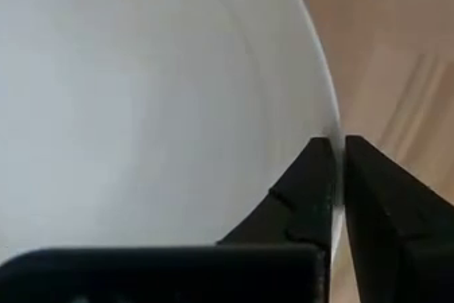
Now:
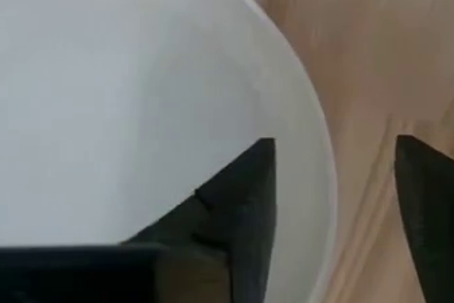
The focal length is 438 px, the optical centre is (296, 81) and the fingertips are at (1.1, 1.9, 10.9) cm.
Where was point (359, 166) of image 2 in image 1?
[380, 105]
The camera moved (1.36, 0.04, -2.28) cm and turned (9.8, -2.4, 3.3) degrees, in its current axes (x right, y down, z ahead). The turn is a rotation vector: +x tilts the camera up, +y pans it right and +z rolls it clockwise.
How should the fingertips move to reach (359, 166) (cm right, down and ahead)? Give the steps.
In image 1: (380, 105)
Lens distortion: small
Without the rotation = (380, 105) rotated by (-9.8, 2.4, -3.3) degrees = (405, 177)
Disparity in x = 405 - 359 = 46 px
Pixels from centre = 405 - 296 = 109 px
Depth = (focal length · move right - pixels from centre · move ahead) / disparity = (438 · 1.36 - 109 · (-2.28)) / 46 = (595.68 - (-248.52)) / 46 = 844.2 / 46 = 18.4 cm
Right of the camera = (x - centre x) · depth / focal length = (359 - 296) · 18.4 / 438 = 2.6 cm
Down from the camera = (y - centre y) · depth / focal length = (166 - 81) · 18.4 / 438 = 3.6 cm
From the fingertips = (right, down, depth) - fingertips = (2.6, 3.6, 18.4) - (1.1, 1.9, 10.9) = (1.5, 1.7, 7.5) cm
Would closing now pinch that exact spot? no
